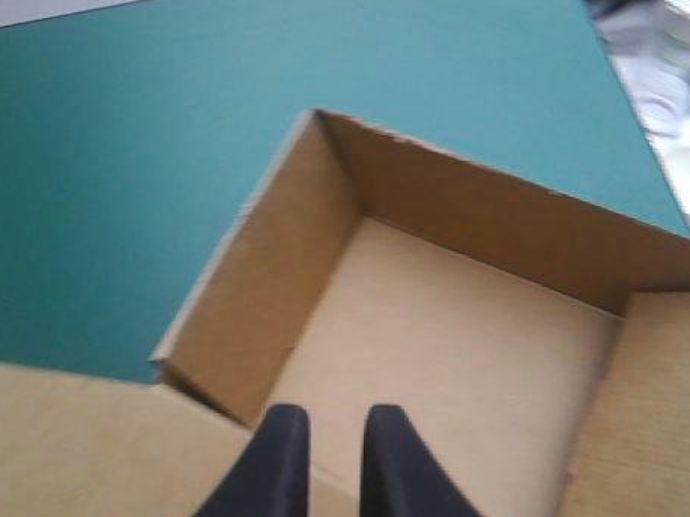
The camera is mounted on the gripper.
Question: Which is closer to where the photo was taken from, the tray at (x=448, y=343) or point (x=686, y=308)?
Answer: Point (x=686, y=308)

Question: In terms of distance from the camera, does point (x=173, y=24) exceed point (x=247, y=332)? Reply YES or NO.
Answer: YES

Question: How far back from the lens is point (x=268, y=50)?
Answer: 61 cm

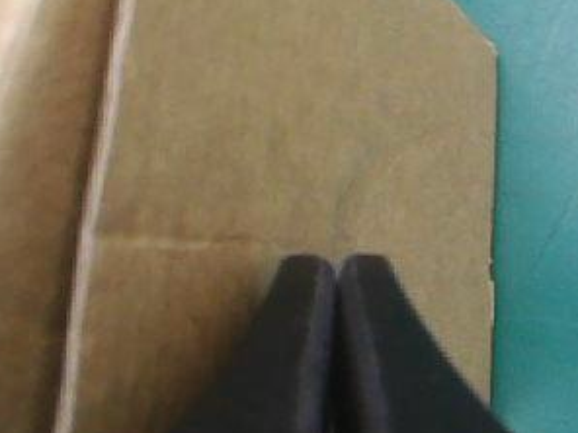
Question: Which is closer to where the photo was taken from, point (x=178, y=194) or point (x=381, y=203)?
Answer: Point (x=178, y=194)

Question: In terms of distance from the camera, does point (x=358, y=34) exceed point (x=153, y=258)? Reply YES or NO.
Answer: YES

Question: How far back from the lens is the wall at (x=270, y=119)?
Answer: 13 cm

